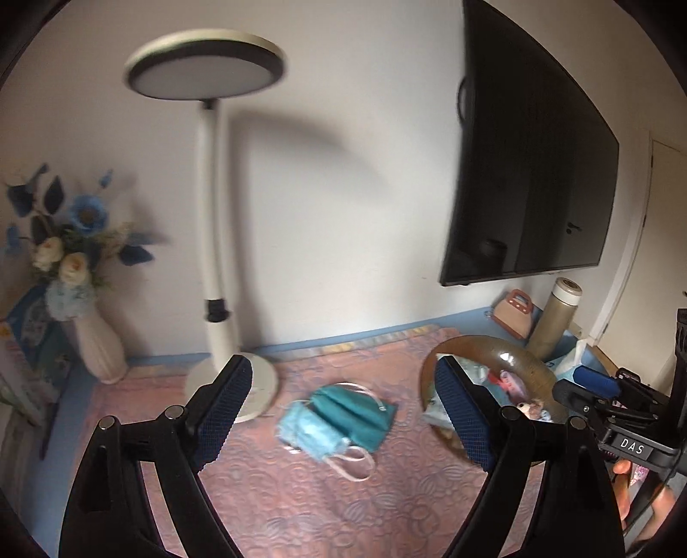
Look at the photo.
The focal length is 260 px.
1. depth check: the point at (386, 484) vs the white desk lamp located at (215, 258), which is farther
The white desk lamp located at (215, 258), I'd say.
2. Is the point at (454, 77) more than 800 mm from where the picture was taken? Reply YES or NO.
NO
3. How far does the point at (296, 479) lie from the point of view of this shot?
I'd estimate 261 mm.
4. If I'm looking through this camera, how far away is the point at (205, 127)?
252 mm or so.
5. how far away is the point at (125, 199) from the camera in this shot
Maybe 287 mm.
